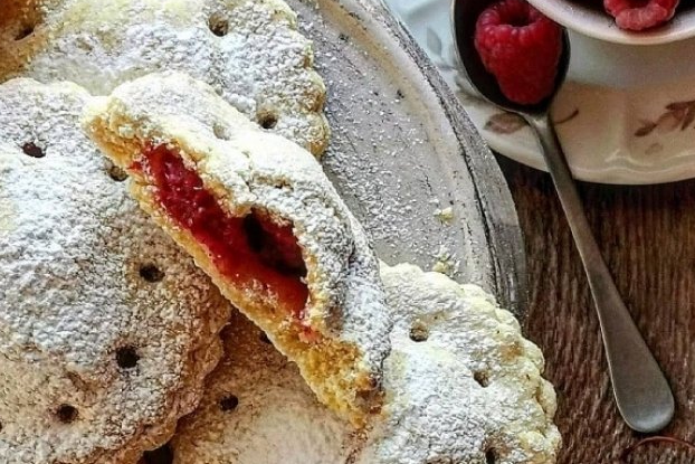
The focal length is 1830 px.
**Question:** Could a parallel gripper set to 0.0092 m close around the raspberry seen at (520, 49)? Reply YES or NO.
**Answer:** NO

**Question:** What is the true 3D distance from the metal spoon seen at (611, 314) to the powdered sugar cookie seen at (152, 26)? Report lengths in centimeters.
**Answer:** roughly 15.3 cm

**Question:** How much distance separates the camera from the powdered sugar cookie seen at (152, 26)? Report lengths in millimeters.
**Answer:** roughly 418 mm

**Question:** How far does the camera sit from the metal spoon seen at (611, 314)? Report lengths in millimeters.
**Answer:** roughly 486 mm

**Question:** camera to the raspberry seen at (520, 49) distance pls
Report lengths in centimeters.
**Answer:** roughly 46.7 cm

